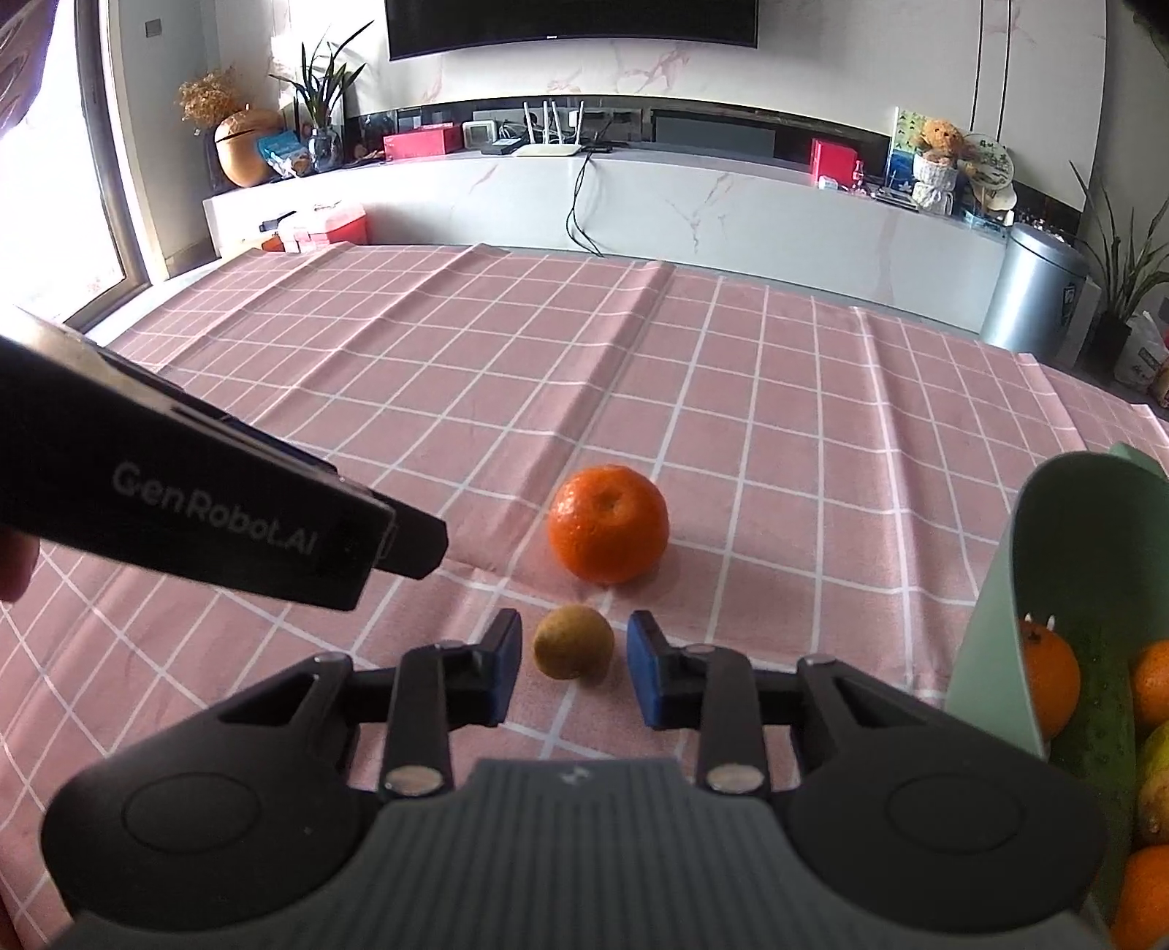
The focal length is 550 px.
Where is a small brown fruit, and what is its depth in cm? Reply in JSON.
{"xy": [573, 644], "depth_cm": 16.1}
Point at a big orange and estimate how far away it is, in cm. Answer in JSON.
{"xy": [608, 523], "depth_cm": 18.1}
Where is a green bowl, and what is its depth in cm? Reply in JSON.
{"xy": [1023, 555], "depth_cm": 14.1}
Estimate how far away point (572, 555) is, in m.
0.19
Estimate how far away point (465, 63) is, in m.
1.41
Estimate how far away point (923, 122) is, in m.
1.09
